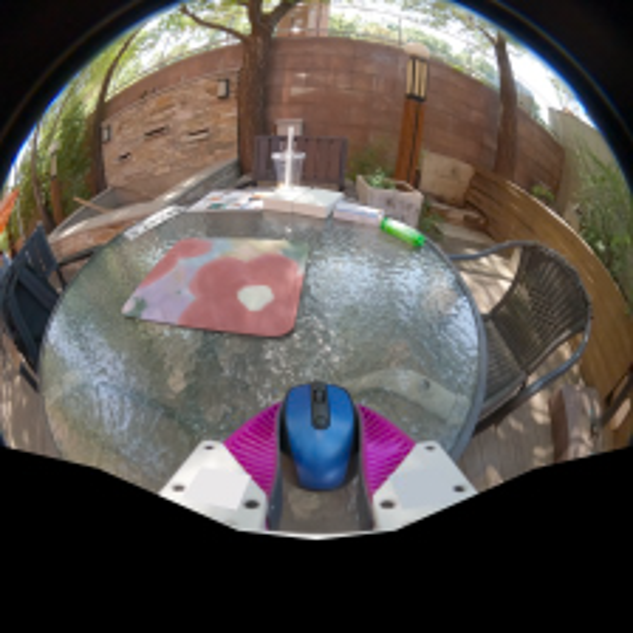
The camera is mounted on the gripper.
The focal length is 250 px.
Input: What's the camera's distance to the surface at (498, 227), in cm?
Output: 226.2 centimetres
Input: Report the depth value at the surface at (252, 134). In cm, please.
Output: 232.9 centimetres
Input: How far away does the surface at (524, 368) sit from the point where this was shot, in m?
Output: 0.630 metres
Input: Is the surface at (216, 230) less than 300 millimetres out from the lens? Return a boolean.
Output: false
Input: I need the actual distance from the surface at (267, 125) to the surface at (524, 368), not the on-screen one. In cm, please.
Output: 352.2 centimetres
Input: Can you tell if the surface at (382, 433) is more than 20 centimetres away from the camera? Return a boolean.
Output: false
